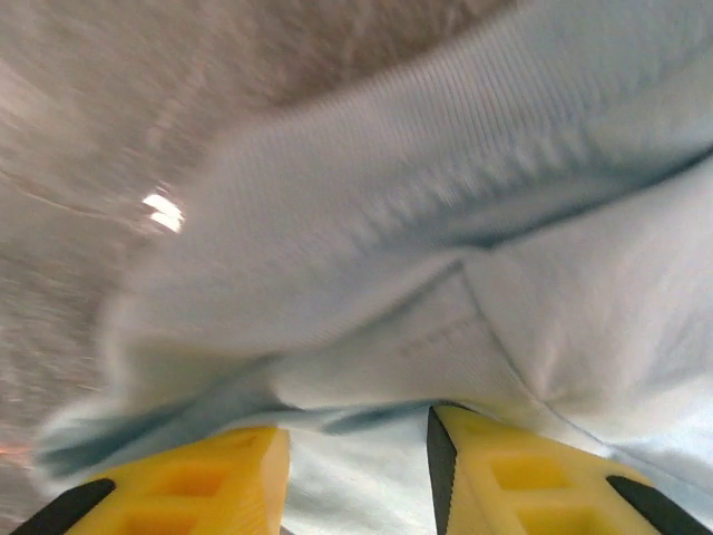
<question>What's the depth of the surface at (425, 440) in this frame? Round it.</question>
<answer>I'd say 0.11 m.</answer>
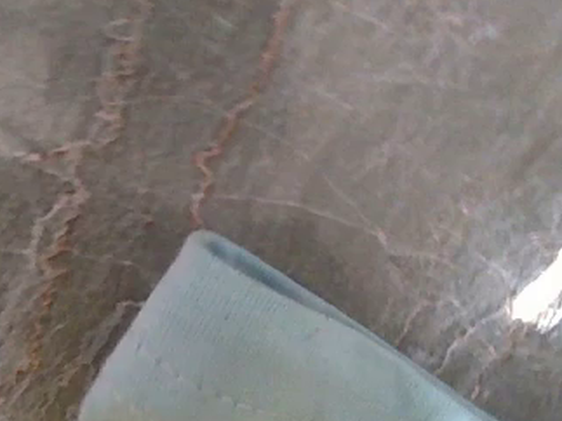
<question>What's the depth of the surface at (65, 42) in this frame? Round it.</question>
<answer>I'd say 0.08 m.</answer>
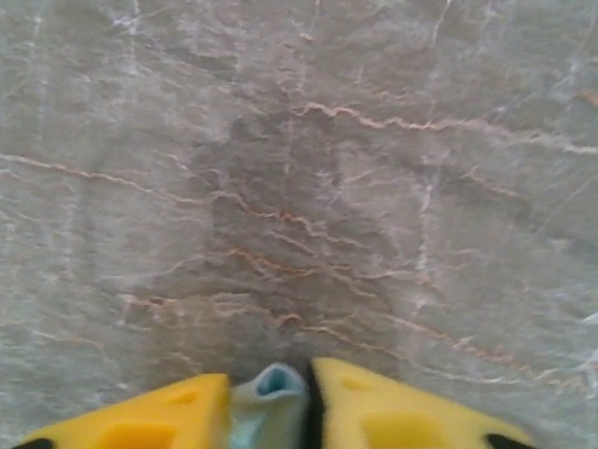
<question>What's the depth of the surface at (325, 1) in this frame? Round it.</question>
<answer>I'd say 0.09 m.</answer>
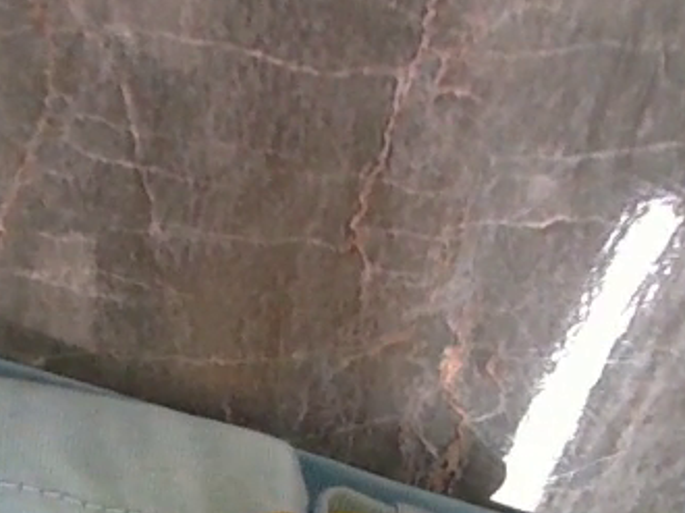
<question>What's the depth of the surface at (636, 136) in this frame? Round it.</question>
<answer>I'd say 0.09 m.</answer>
